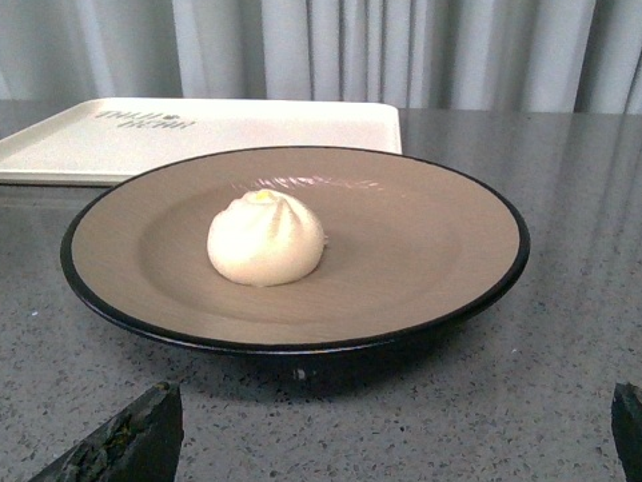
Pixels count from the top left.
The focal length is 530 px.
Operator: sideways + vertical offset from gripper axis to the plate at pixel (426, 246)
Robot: 3.8 cm to the right, then 6.1 cm down
